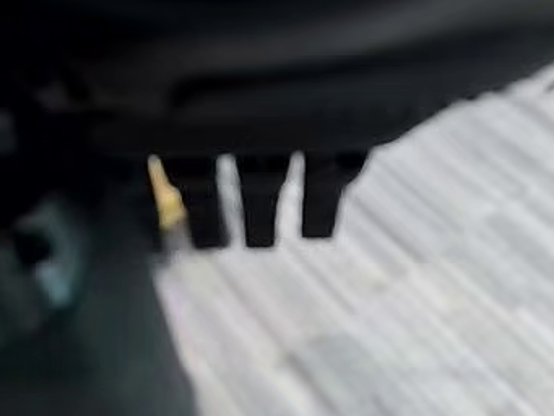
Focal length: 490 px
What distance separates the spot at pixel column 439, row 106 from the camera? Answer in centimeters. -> 6.5 cm.
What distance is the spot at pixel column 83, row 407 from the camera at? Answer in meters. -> 0.068 m.
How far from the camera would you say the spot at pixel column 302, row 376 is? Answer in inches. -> 22.5 in.
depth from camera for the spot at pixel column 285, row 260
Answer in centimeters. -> 65.5 cm.
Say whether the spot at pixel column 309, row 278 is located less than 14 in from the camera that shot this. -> No.
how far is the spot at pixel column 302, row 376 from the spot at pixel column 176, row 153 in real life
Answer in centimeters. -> 54.4 cm.
